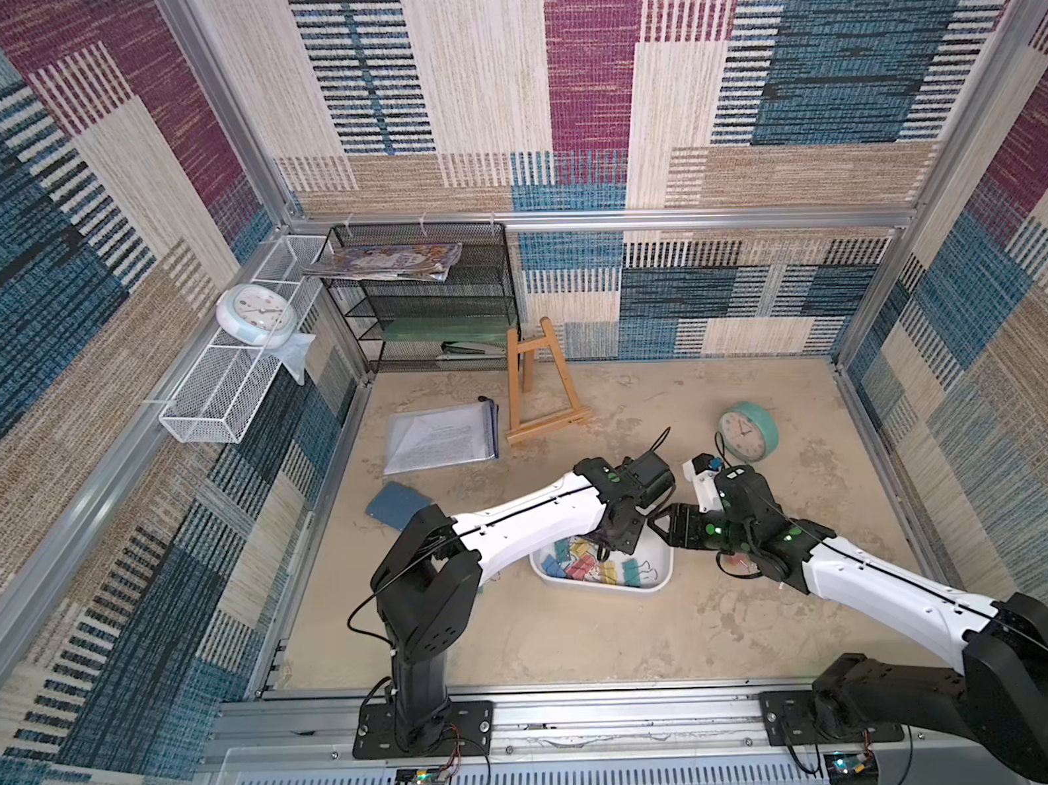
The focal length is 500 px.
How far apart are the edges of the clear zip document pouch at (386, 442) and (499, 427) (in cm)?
24.7
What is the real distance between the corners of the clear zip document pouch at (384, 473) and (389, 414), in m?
0.153
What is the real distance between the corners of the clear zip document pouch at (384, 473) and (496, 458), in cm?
23.2
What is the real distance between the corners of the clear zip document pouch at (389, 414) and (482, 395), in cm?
21.0
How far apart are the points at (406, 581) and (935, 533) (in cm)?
97.0
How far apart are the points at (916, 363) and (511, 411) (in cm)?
81.8
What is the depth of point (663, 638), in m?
0.834
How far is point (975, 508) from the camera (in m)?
0.856
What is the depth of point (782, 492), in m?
1.001
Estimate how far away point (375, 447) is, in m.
1.085
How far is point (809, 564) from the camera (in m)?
0.585
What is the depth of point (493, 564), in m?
0.483
